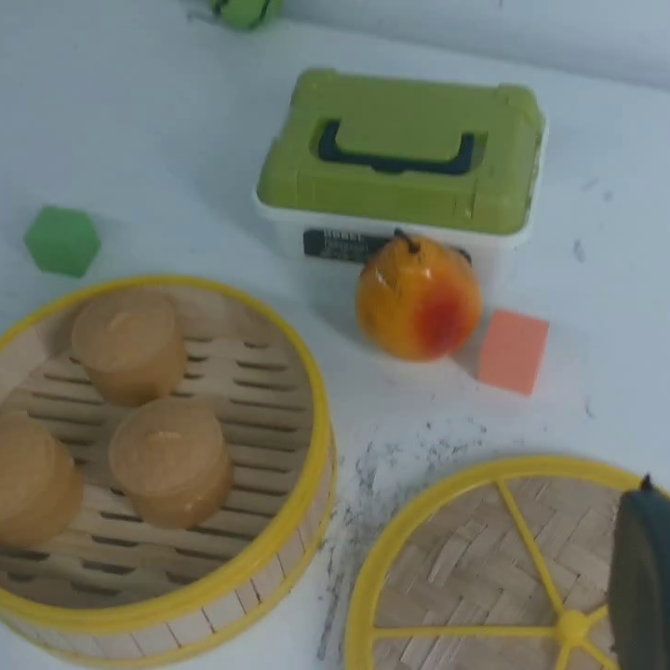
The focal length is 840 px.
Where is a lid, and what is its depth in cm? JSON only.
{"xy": [396, 150], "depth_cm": 57.3}
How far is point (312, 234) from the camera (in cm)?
60.0
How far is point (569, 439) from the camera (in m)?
0.529
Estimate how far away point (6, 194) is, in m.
0.729
